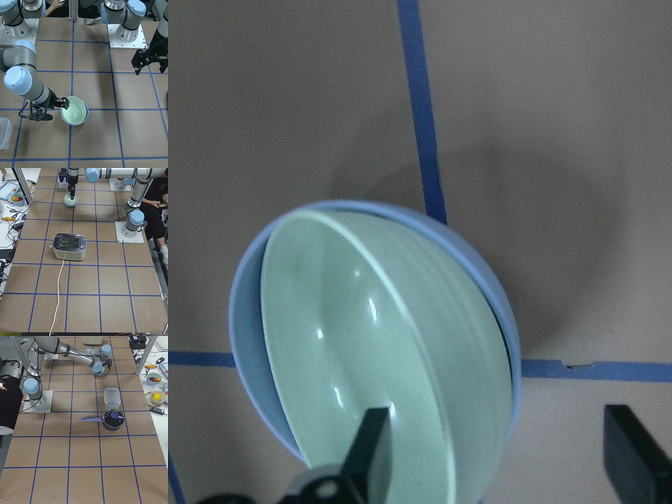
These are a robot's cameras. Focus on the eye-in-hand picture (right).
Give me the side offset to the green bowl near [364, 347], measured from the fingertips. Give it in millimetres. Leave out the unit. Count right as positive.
-61
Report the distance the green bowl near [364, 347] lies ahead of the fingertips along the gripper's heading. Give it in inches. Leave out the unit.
3.3
